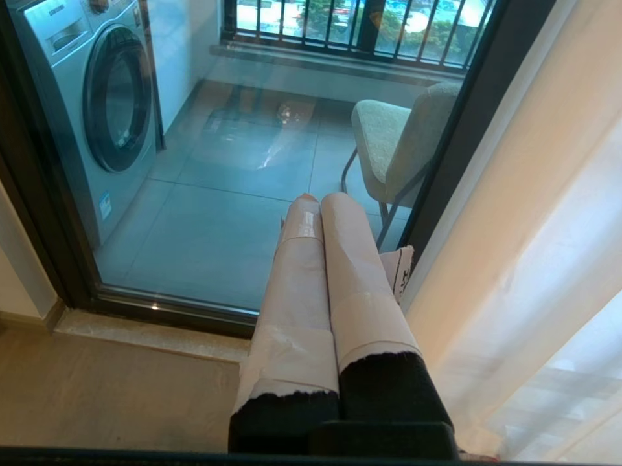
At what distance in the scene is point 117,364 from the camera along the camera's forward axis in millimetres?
1237

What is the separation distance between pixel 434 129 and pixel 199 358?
0.932 metres

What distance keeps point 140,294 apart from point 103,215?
0.349 m

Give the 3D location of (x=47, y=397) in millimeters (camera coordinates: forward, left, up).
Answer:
(1166, 774, -486)

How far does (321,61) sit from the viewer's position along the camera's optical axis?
2.368ft

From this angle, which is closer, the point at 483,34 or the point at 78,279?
the point at 483,34

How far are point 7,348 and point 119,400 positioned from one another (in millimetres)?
446

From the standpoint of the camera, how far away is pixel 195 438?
1.086m

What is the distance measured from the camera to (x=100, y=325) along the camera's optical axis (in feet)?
4.332

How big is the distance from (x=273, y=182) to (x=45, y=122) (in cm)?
51.5

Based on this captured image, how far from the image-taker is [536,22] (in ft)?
1.904

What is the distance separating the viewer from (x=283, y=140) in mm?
849

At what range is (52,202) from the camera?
3.321 feet

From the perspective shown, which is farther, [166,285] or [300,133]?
[166,285]

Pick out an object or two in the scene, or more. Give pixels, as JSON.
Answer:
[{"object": "sheer white panel", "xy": [571, 226]}, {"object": "washing machine", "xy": [92, 97]}]

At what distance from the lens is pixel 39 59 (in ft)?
2.551

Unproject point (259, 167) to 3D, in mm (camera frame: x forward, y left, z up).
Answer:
(907, 112, 142)
